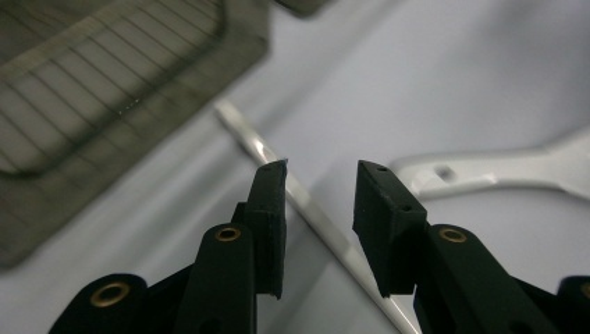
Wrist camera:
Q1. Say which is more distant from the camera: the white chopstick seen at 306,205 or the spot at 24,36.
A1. The spot at 24,36.

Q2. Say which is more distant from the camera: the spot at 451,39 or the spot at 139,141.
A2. The spot at 451,39.

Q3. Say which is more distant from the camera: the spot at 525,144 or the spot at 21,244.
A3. The spot at 525,144.

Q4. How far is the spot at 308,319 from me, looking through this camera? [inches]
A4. 4.3 inches.

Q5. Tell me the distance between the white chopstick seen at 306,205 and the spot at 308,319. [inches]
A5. 1.7 inches.

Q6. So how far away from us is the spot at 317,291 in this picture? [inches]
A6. 4.4 inches.

